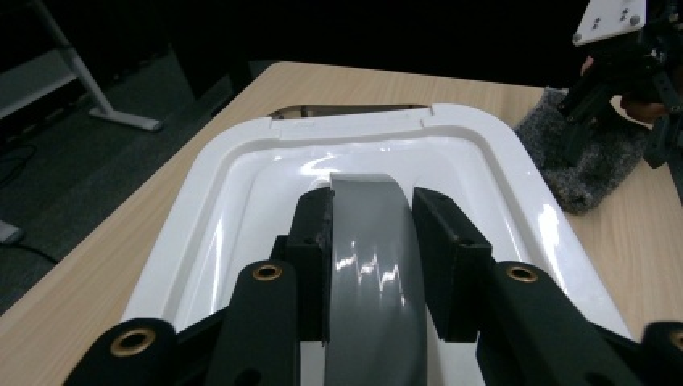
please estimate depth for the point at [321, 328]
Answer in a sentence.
The point at [321, 328] lies at roughly 7.6 centimetres from the camera.
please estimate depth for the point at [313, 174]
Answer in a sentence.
The point at [313, 174] lies at roughly 17.3 centimetres from the camera.
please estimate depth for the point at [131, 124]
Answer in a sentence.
The point at [131, 124] lies at roughly 178.6 centimetres from the camera.
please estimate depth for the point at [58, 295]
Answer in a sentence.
The point at [58, 295] lies at roughly 34.6 centimetres from the camera.
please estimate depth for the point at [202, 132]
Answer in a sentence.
The point at [202, 132] lies at roughly 52.6 centimetres from the camera.
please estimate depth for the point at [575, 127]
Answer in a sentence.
The point at [575, 127] lies at roughly 35.8 centimetres from the camera.
